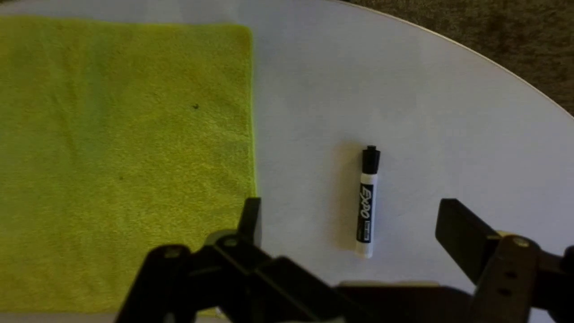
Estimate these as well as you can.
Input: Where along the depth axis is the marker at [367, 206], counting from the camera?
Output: About 35.6 cm
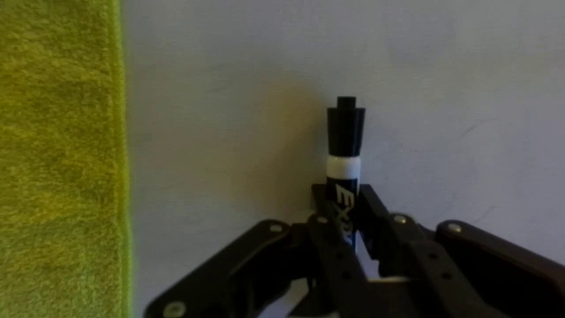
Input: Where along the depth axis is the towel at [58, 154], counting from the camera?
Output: About 16.7 cm
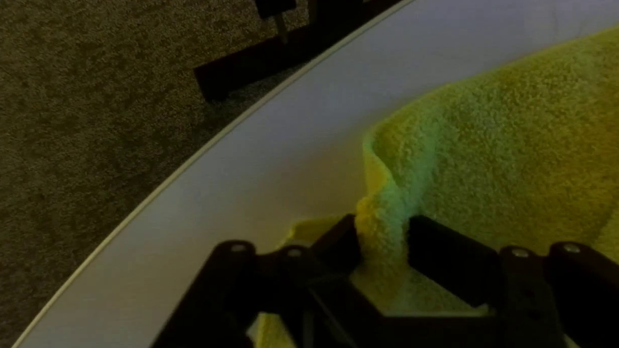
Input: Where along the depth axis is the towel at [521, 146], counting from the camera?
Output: About 15.1 cm
